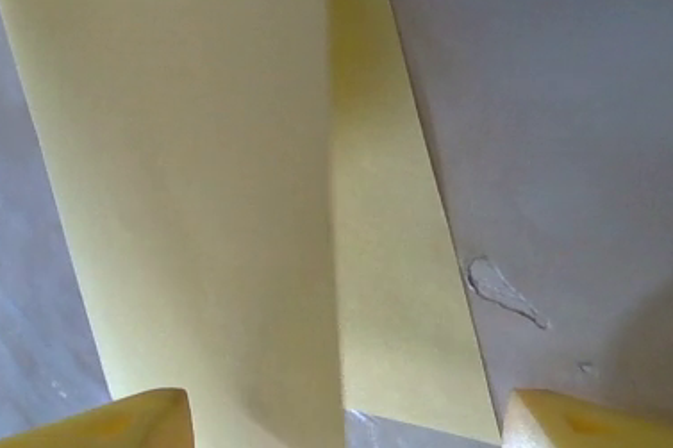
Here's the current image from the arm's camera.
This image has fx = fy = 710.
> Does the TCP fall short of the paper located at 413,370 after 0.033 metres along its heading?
No
